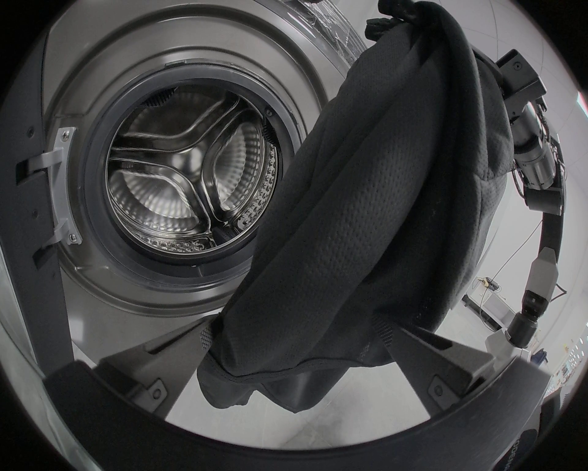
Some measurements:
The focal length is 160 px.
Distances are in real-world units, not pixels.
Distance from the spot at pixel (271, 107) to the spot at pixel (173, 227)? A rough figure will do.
around 18 in
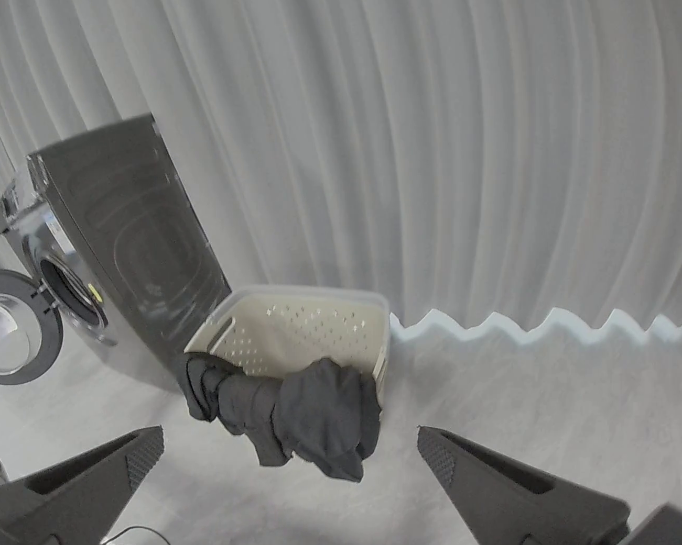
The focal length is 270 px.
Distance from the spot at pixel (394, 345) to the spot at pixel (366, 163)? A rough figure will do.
around 23 in
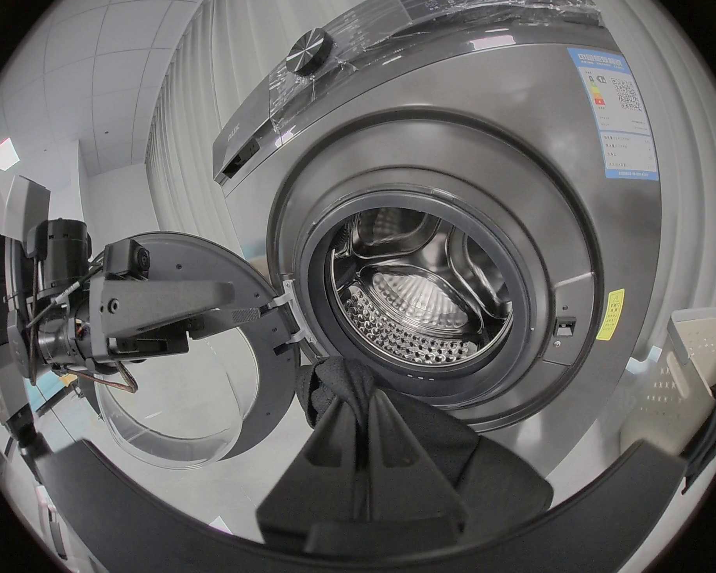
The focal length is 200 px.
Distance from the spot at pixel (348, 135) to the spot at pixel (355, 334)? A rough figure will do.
around 14 in
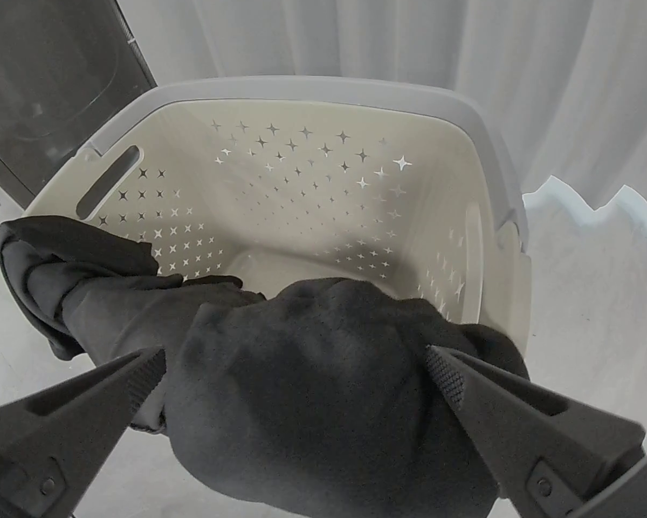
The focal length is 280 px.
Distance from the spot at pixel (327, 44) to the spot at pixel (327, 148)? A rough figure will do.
around 10 in
